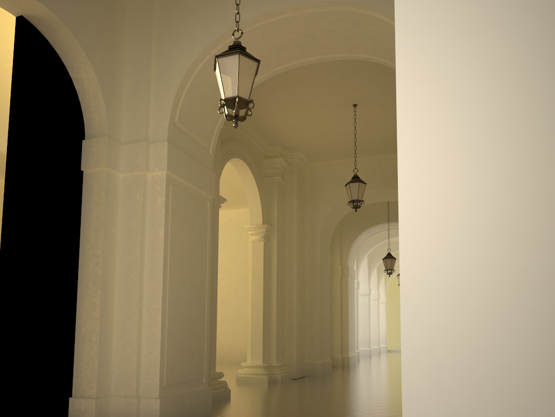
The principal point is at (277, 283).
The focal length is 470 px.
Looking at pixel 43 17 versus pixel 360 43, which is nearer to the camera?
pixel 43 17

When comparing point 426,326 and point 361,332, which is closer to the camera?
point 426,326

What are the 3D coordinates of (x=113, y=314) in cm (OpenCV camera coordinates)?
(-230, 41, 663)

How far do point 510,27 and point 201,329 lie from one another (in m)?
6.87

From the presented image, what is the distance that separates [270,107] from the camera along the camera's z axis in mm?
11192

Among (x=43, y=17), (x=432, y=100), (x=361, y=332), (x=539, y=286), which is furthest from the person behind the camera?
(x=361, y=332)

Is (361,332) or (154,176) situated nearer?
(154,176)

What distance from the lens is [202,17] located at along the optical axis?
6768mm

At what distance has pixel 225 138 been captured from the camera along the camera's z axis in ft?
36.6

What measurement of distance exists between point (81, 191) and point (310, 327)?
9129 mm

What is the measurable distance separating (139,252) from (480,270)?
609cm

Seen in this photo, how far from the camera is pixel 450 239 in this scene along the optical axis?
1052mm

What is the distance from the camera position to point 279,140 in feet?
43.1

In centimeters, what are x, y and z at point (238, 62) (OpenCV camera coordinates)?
(-37, -210, 449)

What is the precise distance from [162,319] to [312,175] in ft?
31.9

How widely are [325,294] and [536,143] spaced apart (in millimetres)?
14353

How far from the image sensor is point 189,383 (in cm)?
724

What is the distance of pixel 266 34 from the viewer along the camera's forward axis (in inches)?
270

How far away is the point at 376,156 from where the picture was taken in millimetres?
14177

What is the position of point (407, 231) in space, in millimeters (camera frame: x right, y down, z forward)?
(298, -122, 1085)

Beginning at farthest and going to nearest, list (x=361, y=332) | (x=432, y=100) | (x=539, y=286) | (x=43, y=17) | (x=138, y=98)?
(x=361, y=332) → (x=138, y=98) → (x=43, y=17) → (x=432, y=100) → (x=539, y=286)

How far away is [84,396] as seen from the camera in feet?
20.8

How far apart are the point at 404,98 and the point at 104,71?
6.61 metres
